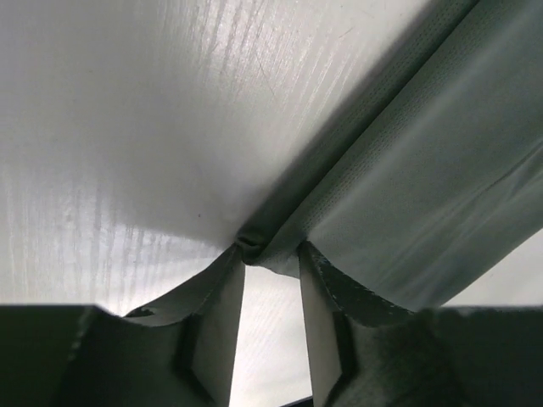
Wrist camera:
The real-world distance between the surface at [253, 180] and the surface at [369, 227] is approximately 78 mm.
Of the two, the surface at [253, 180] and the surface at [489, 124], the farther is the surface at [489, 124].
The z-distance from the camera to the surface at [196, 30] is 90 mm.
